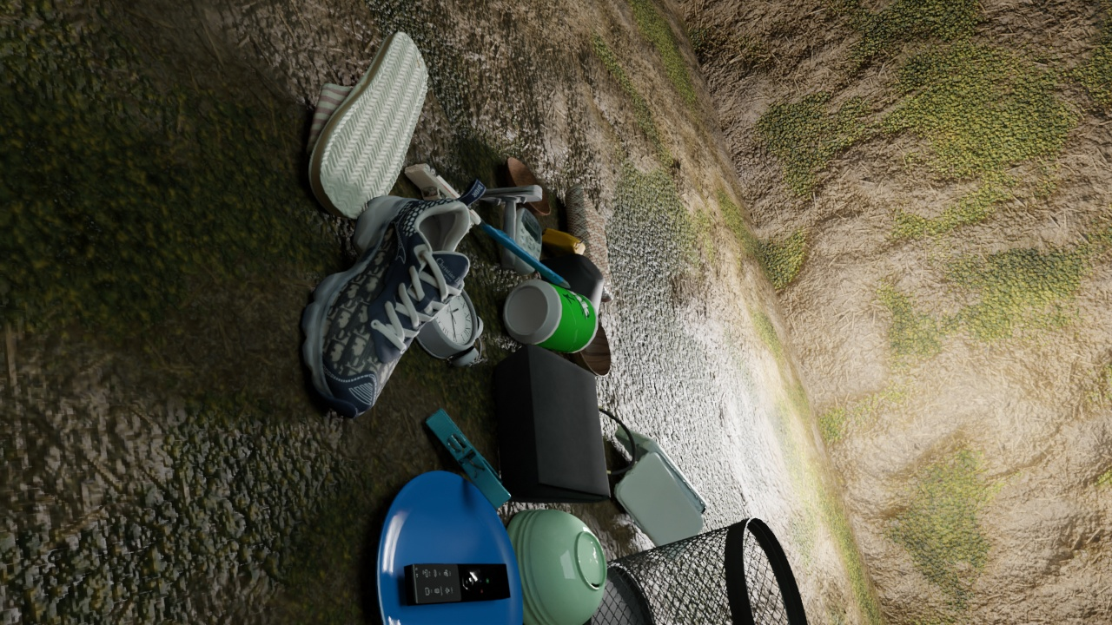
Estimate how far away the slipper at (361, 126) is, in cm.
88.8
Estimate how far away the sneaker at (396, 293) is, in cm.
77.7
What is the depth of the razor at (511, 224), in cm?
111.8
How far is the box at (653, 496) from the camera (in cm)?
125.8
